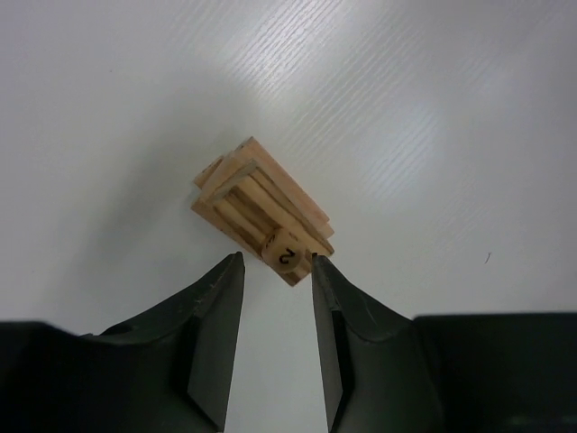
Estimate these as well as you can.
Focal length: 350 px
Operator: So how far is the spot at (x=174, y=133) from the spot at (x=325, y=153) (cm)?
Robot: It comes to 10.4 cm.
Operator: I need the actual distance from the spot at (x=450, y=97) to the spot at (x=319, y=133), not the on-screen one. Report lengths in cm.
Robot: Straight line: 10.0 cm.
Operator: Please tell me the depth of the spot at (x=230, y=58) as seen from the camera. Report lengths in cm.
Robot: 22.4 cm.
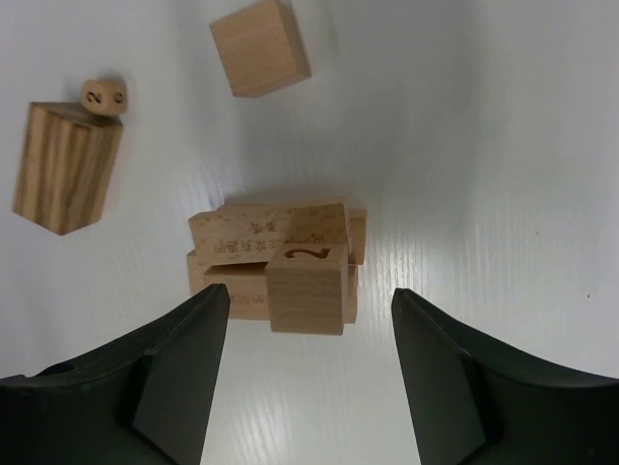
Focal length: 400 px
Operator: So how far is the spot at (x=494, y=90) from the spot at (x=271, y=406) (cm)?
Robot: It comes to 21.5 cm.
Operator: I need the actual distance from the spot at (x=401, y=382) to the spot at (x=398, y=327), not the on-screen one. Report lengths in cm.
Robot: Straight line: 10.6 cm.
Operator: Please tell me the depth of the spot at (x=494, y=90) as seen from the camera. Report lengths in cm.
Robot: 17.5 cm.
